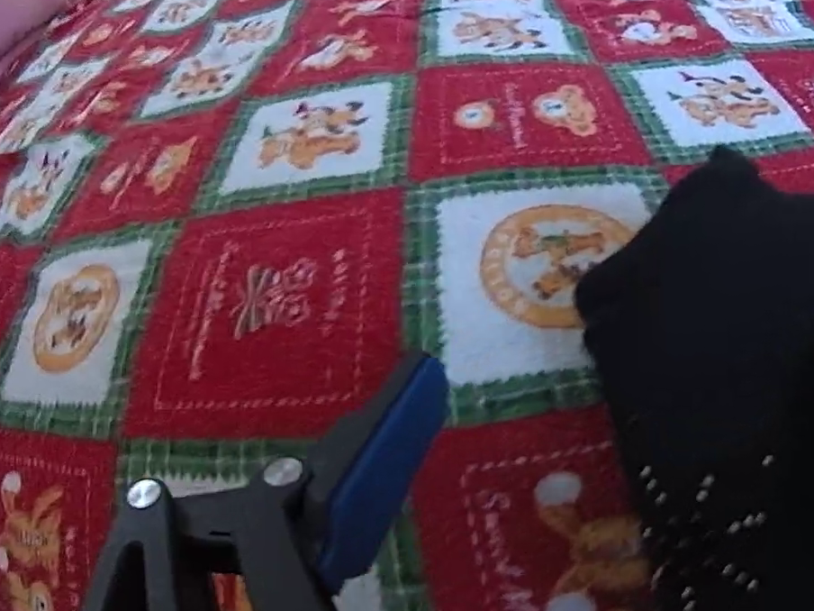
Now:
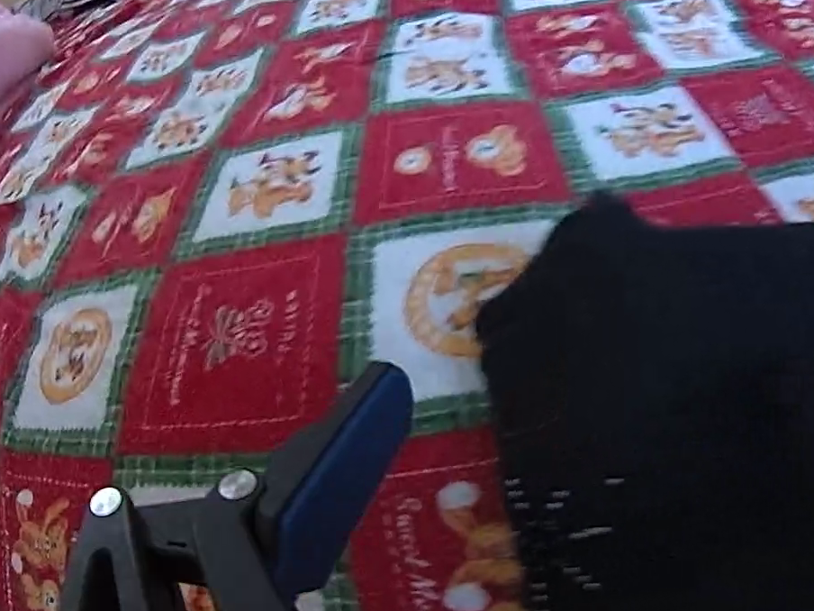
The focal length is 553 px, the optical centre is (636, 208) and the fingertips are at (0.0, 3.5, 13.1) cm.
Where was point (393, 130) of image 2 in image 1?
[448, 83]
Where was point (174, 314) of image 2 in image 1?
[195, 274]
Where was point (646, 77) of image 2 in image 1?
[710, 49]
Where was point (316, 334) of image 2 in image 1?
[371, 300]
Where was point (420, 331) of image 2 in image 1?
[500, 298]
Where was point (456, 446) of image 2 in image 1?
[554, 431]
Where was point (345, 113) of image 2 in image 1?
[391, 65]
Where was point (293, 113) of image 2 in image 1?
[331, 64]
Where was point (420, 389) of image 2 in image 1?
[503, 365]
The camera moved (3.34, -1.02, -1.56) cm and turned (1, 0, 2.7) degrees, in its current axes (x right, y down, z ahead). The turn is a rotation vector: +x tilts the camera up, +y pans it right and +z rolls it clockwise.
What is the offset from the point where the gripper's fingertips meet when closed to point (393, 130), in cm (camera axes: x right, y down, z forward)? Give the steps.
In image 1: (448, 83)
Lens distortion: too large to triangulate
Depth by eye ≈ 26.6 cm
Right of the camera ≈ -12.7 cm
Down from the camera ≈ -4.1 cm
From the fingertips = (right, down, depth) − fingertips = (-12.7, -4.1, 26.6) − (0.0, 3.5, 13.1) = (-12.7, -7.6, 13.5) cm
Between the fingers? no
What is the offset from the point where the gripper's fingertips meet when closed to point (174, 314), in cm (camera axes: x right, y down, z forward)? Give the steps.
In image 1: (195, 274)
Lens distortion: too large to triangulate
Depth by eye ≈ 16.1 cm
Right of the camera ≈ -18.6 cm
Down from the camera ≈ 4.3 cm
From the fingertips = (right, down, depth) − fingertips = (-18.6, 4.3, 16.1) − (0.0, 3.5, 13.1) = (-18.6, 0.8, 3.0) cm
Between the fingers? no
